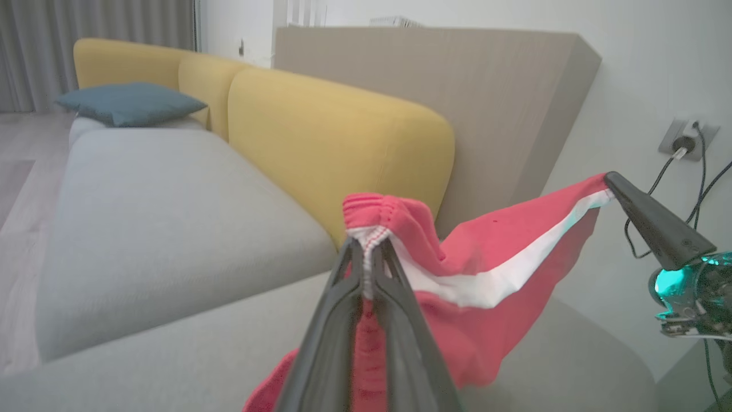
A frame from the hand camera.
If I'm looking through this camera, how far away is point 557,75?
60.7 centimeters, roughly.
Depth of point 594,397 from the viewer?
Somewhere near 39.3 centimeters.
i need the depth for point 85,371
Close to 29.7 centimeters.
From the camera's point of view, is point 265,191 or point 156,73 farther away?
That would be point 156,73.
